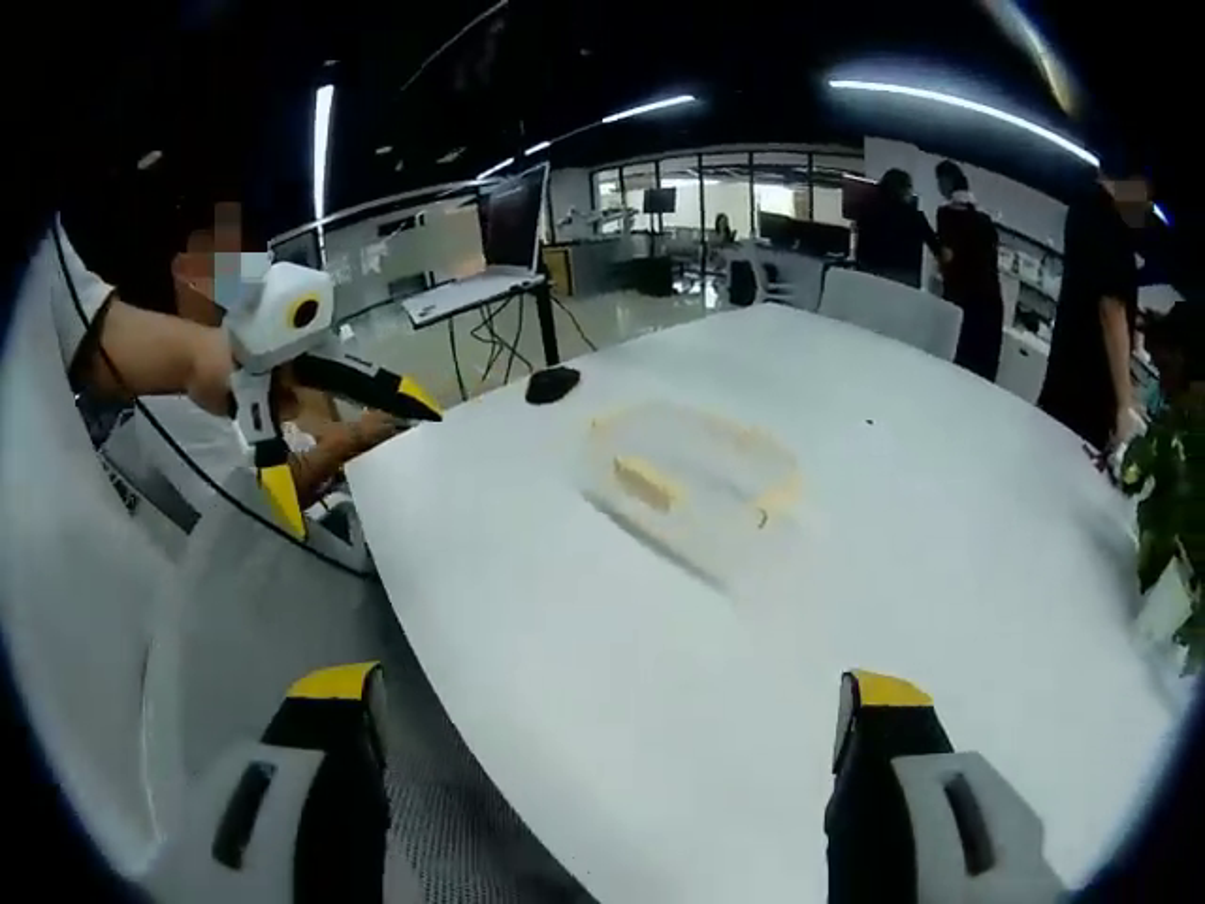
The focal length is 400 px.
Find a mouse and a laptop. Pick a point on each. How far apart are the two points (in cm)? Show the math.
Mouse: pixel (552, 385), depth: about 59.1 cm
Laptop: pixel (494, 236), depth: about 83.2 cm
Offset across the image: about 50.7 cm
Depth offset = 83.2 - 59.1 = 24.1 cm
Total distance = sqrt(offset across the image^2 + depth offset^2) = sqrt(50.7^2 + 24.1^2) = 56.1 cm
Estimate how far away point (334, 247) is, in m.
3.72
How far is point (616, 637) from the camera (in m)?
0.27
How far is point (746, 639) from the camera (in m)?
0.25
